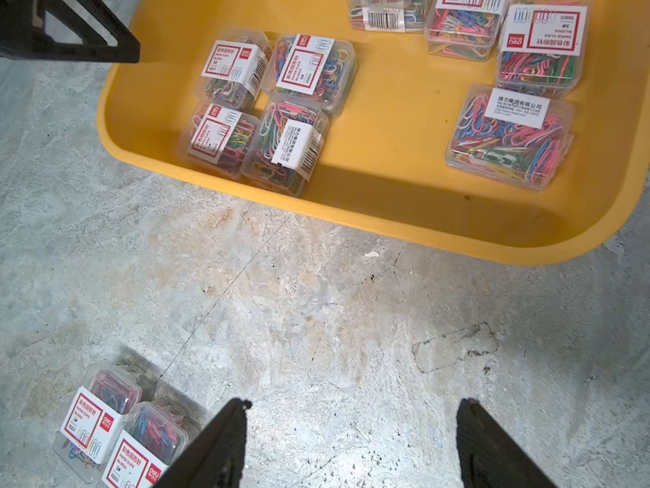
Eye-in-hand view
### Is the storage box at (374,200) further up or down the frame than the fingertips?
up

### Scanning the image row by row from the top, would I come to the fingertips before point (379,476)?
yes

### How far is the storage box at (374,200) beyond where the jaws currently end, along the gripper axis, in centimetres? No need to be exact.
17

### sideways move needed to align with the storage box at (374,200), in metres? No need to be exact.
0.02 to the right

